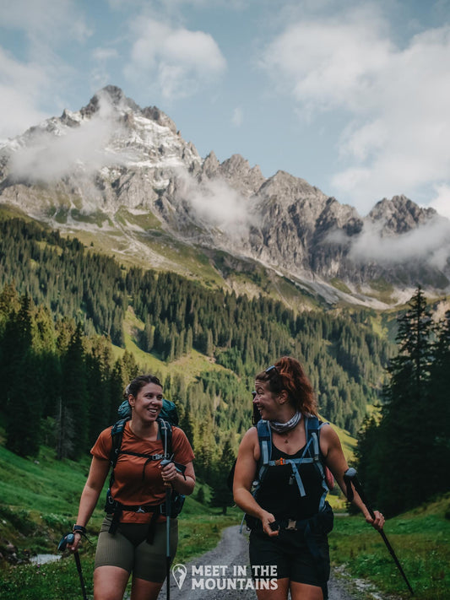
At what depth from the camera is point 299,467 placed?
541 centimetres

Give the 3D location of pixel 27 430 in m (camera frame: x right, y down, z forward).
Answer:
(-20.41, 13.52, 49.28)

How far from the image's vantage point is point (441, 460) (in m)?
34.8

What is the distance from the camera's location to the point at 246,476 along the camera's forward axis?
18.0 feet

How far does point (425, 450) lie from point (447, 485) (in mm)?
2781

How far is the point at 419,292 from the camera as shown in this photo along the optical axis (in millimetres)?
39875

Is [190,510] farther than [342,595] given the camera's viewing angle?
Yes

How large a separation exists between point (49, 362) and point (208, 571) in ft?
191

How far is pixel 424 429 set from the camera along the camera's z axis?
35375 mm

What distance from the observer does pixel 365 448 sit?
60.2 metres

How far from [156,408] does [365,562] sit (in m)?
14.5

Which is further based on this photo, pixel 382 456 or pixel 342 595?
pixel 382 456

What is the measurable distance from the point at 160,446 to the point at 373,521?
2.83m

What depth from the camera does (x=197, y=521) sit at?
164ft

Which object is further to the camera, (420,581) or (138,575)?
(420,581)

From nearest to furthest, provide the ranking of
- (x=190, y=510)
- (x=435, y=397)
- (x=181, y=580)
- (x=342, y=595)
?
(x=342, y=595)
(x=181, y=580)
(x=435, y=397)
(x=190, y=510)

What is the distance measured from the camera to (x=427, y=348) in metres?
39.8

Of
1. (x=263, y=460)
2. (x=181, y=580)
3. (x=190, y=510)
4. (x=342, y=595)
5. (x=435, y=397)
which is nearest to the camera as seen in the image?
(x=263, y=460)

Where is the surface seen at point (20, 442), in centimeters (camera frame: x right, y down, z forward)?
(-2099, 1466, 4900)

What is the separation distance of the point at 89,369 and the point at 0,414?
18710mm

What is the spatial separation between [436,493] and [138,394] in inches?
1360

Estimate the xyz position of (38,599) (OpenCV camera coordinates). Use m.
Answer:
(-4.23, 6.79, 10.80)

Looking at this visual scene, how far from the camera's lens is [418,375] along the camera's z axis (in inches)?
1544
